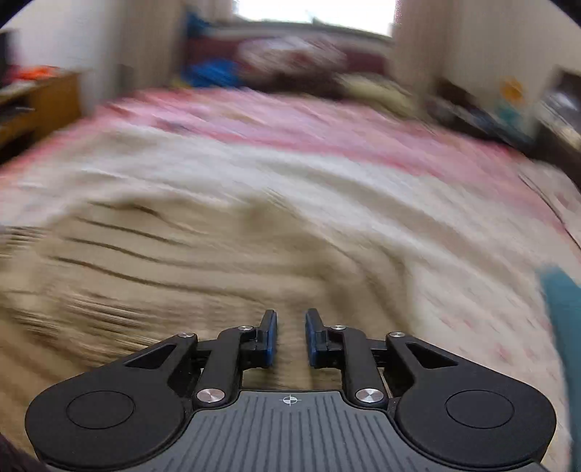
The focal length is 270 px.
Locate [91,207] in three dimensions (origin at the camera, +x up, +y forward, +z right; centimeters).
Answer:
(4.8, 23.4, -21.8)

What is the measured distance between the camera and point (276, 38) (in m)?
1.55

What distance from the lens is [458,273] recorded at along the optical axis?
0.24m

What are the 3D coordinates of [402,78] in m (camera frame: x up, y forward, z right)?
(1.174, 1.462, 0.762)

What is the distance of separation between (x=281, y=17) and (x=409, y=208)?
2.13m

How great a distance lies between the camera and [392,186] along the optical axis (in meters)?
0.36

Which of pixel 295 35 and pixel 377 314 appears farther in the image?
pixel 295 35

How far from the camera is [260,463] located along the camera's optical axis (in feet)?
0.12

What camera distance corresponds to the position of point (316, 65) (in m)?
1.21

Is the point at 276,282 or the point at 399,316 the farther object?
the point at 276,282

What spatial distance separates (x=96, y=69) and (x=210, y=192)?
2111 mm

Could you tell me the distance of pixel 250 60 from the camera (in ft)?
3.98

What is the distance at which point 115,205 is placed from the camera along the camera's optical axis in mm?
238

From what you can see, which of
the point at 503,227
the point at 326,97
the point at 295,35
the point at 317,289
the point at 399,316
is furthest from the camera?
the point at 295,35

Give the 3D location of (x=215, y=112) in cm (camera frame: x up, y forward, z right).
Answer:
(34.5, 59.5, -18.9)

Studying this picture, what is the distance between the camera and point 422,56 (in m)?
1.34

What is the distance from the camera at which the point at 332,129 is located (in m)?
0.56

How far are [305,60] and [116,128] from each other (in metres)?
1.21

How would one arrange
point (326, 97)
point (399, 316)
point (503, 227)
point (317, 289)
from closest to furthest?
point (399, 316), point (317, 289), point (503, 227), point (326, 97)

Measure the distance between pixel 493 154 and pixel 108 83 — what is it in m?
2.52

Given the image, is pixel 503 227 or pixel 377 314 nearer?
pixel 377 314

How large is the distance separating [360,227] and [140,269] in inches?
8.53

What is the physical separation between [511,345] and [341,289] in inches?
6.85
